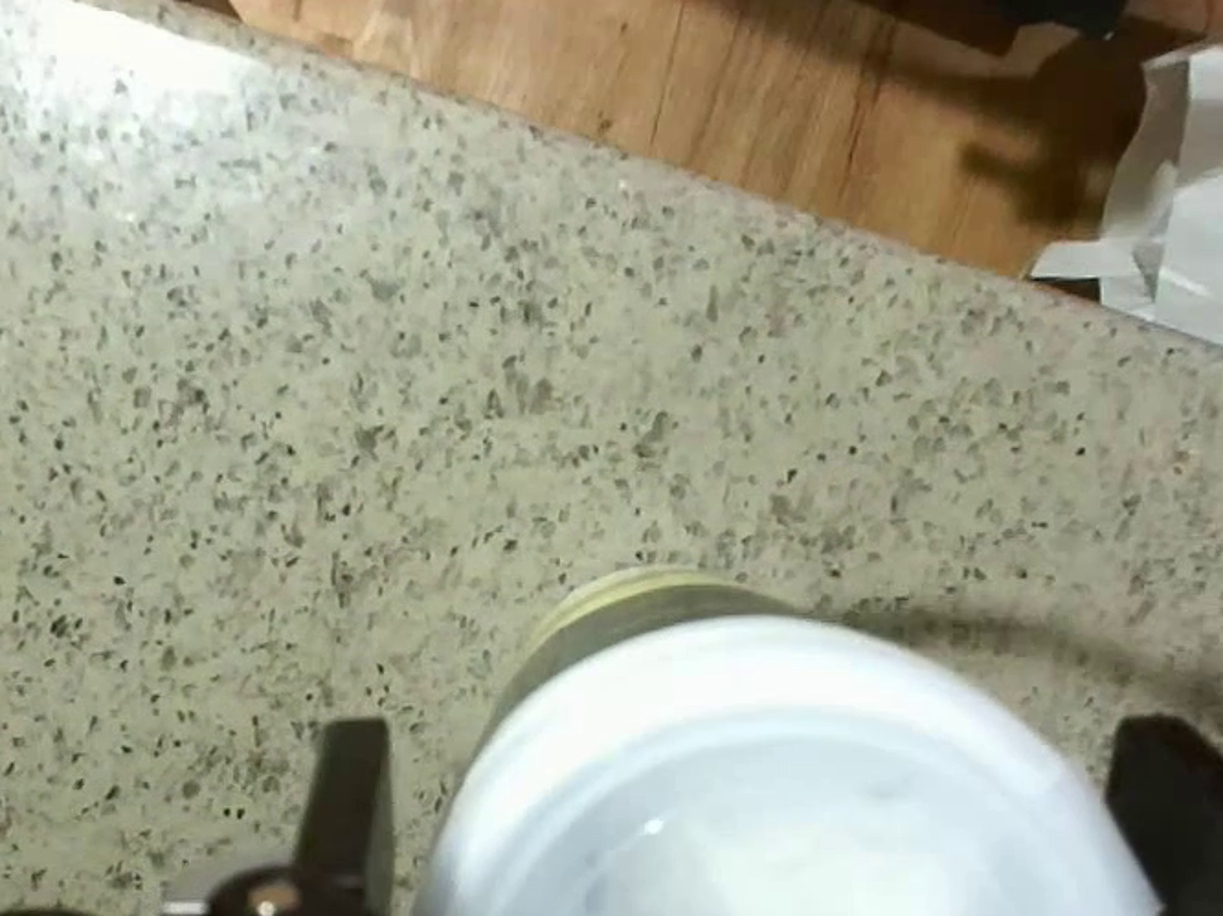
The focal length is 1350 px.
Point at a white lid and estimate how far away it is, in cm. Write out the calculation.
Pixel: (779, 847)
Edge pixels: (438, 842), (1123, 845)
Size in pixels = √((1123 - 438)² + (845 - 842)²) = 685 px
Real size ≈ 7.3 cm
Depth = focal length × real size / size in pixels = 1350 × 7.3 / 685 = 14.4 cm
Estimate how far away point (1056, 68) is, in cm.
114.6
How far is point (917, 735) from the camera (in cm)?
14.3
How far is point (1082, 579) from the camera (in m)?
0.35
